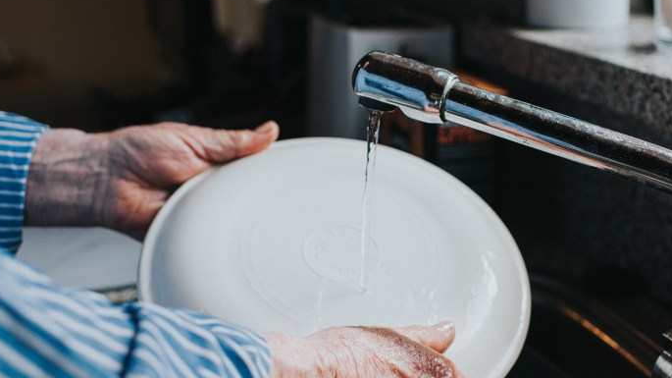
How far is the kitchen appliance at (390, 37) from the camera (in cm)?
145.2
